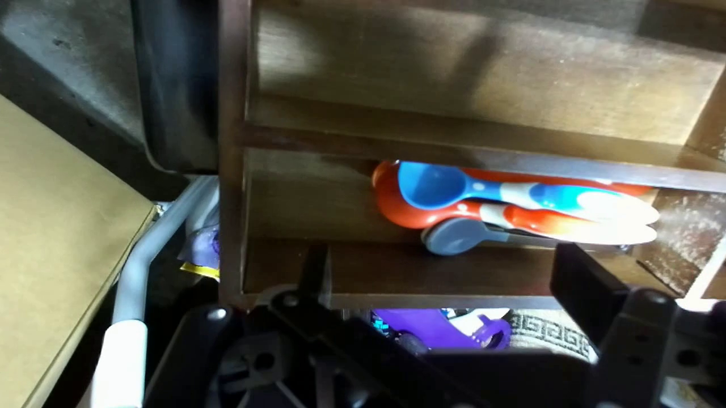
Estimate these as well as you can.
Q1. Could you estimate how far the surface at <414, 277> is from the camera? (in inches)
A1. ~7.7 inches

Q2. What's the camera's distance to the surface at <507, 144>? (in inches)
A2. ~6.6 inches

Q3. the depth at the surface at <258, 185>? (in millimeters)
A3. ~193 millimeters

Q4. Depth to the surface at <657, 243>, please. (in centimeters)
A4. ~23.6 centimeters

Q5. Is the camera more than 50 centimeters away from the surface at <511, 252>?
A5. No

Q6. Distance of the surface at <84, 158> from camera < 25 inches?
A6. Yes

